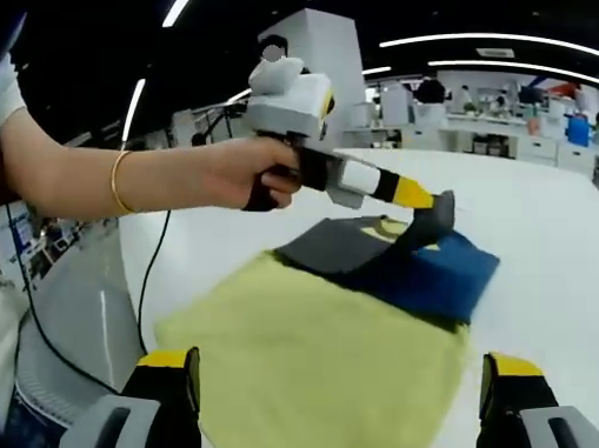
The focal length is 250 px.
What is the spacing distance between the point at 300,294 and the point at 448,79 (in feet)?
23.580

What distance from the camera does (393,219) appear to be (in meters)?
0.451

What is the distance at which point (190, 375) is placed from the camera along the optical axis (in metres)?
0.079

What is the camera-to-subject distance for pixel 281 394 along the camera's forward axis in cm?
19.2

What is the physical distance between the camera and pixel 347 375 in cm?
19.6

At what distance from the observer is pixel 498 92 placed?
4.058 m

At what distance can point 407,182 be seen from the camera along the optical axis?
0.200 metres

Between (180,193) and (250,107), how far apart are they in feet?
0.304

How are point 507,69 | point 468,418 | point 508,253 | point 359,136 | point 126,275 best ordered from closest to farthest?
point 468,418, point 508,253, point 126,275, point 359,136, point 507,69

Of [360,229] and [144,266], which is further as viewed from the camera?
[144,266]

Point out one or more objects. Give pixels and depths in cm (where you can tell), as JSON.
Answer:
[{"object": "white table", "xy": [583, 241]}, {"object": "cable", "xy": [145, 279]}, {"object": "blue panel", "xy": [434, 278], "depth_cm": 27.4}, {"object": "dark grey sleeve", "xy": [330, 248], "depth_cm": 40.1}]

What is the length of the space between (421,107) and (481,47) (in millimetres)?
4518

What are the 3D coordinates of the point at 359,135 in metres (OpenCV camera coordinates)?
(0.756, -1.168, 3.061)

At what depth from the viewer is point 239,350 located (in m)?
0.253

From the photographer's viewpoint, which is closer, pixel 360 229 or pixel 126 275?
pixel 360 229

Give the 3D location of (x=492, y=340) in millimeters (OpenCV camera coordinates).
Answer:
(189, 117, 173)

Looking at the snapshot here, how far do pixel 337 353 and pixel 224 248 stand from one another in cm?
35.2

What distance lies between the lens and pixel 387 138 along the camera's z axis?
311.5cm
